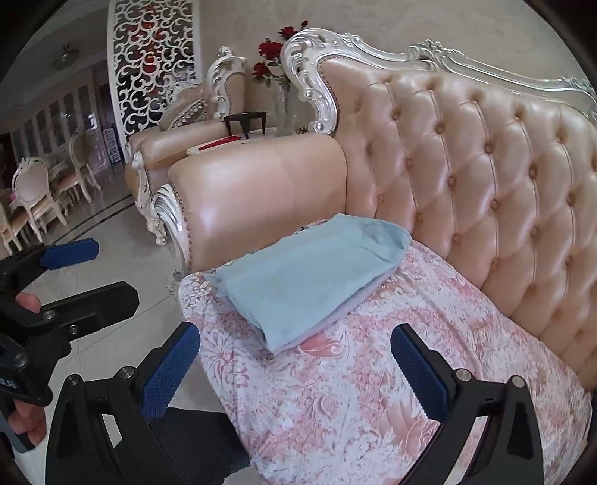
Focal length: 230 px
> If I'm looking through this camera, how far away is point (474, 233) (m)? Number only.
0.446
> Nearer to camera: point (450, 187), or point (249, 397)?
point (249, 397)
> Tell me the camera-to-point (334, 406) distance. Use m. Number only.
0.237
